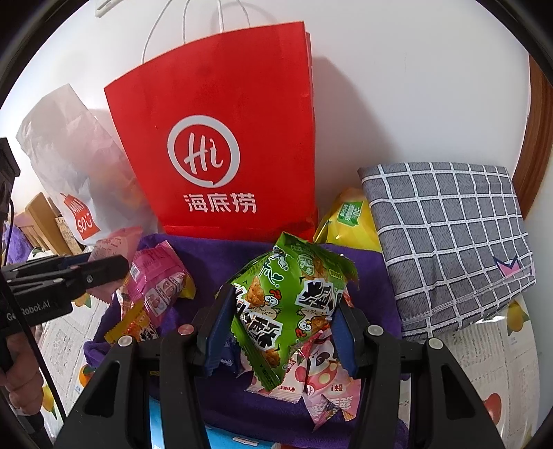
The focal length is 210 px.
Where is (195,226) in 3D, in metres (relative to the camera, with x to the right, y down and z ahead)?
(-0.118, -0.012, 0.278)

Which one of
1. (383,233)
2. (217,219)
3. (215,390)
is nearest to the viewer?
(215,390)

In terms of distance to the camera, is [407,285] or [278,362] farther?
[407,285]

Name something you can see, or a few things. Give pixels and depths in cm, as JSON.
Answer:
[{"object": "green chicken snack bag", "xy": [290, 311], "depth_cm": 9.1}]

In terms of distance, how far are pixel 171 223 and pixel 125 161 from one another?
0.434 feet

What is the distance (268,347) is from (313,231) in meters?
0.189

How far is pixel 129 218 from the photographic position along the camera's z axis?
26.9 centimetres

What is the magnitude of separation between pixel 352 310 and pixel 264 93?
0.171 meters

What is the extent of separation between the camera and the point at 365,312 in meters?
0.197

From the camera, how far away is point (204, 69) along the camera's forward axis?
0.441 ft

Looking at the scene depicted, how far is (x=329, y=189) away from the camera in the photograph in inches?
13.45

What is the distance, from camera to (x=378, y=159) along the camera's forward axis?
0.296m

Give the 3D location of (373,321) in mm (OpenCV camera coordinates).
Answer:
(92, 86, 187)

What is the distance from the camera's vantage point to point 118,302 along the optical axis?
212 mm

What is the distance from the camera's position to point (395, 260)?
8.14 inches

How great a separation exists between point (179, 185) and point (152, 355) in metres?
0.212

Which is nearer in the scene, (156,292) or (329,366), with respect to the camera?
(329,366)

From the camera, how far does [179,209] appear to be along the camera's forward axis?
0.258 meters
